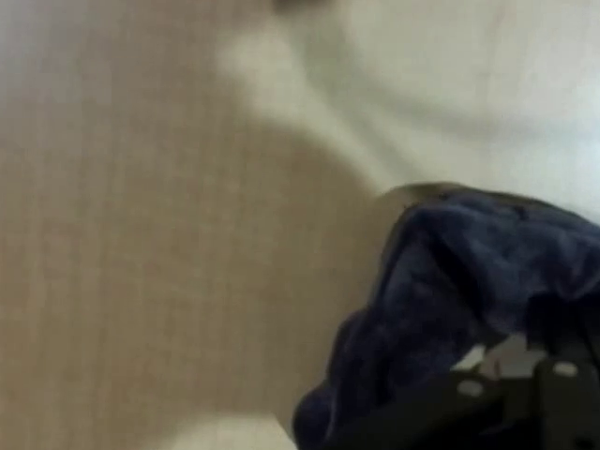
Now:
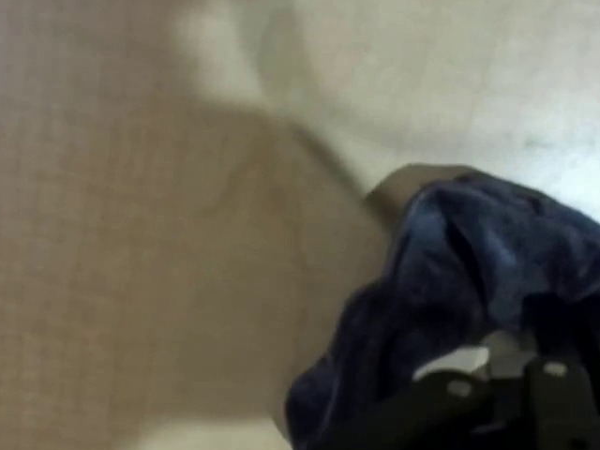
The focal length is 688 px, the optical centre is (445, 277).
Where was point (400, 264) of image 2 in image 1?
moved
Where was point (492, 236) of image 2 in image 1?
moved
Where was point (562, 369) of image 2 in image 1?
on the gripper
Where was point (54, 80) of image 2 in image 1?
out of view
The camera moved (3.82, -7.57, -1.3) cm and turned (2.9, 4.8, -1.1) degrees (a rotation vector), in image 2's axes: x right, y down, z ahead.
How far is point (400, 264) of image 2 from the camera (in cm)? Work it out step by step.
In image 1: it moved, so can't triangulate
Depth by eye ≈ 16.5 cm
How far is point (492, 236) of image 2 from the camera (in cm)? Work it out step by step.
In image 1: it moved, so can't triangulate
Depth by eye ≈ 16.1 cm
